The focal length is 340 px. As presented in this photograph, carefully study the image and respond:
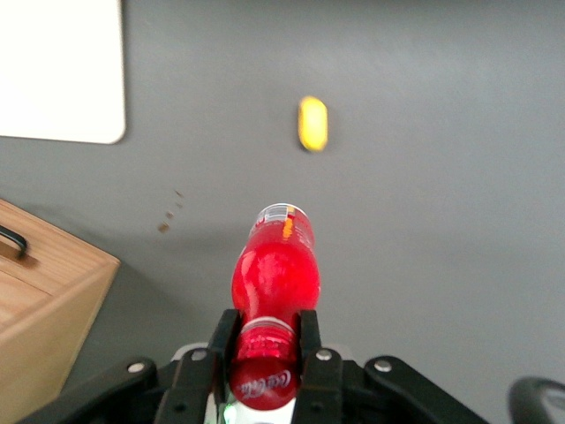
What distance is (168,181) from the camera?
62.0 centimetres

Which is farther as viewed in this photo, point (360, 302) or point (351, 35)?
point (360, 302)

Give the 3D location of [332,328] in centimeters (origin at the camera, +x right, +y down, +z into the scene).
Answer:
(9.2, 23.3, 68.3)

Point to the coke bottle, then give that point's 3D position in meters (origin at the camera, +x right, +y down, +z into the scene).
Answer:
(274, 269), at (-0.006, 0.028, 0.167)

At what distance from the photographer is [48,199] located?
0.632 m

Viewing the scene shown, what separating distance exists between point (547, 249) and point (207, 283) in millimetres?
655

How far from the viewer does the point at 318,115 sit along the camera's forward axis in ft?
1.790

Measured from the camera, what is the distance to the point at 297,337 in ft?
0.442

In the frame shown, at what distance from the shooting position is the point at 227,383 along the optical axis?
0.404ft

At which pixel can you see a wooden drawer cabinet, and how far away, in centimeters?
(44, 301), 47.1 centimeters

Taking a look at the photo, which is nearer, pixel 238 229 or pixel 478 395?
pixel 238 229

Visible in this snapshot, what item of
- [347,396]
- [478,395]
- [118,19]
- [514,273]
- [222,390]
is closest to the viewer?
[347,396]

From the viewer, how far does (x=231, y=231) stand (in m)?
0.640

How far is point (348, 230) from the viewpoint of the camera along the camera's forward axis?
2.084 feet

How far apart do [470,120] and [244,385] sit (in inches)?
24.18

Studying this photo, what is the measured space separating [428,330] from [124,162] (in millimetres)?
669

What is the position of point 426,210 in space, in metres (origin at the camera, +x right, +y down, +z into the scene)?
(0.258, -0.003, 0.624)

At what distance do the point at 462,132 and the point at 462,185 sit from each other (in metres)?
0.094

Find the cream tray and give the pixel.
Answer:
(57, 71)

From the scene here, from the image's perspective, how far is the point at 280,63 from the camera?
569mm
